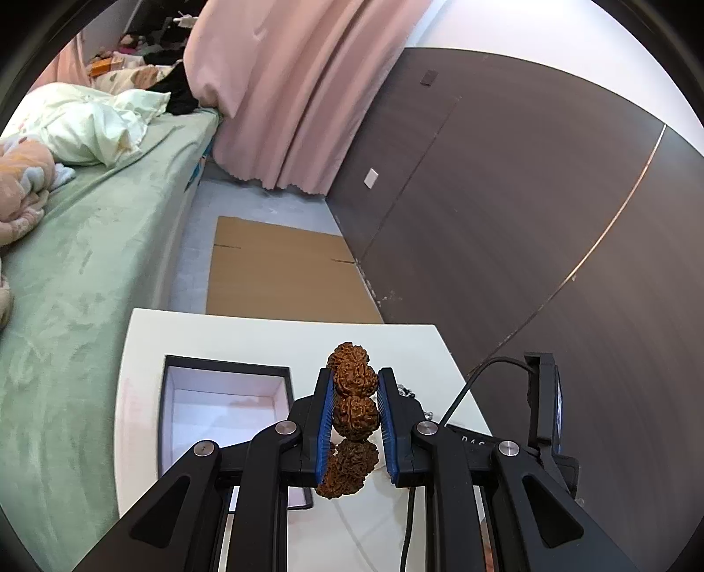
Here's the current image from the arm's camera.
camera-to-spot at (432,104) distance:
89.0 cm.
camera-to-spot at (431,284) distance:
90.7 cm.
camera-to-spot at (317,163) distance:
141.0 cm.
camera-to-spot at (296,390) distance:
26.5 cm.
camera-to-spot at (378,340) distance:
36.7 cm.
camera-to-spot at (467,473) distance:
5.4 cm.
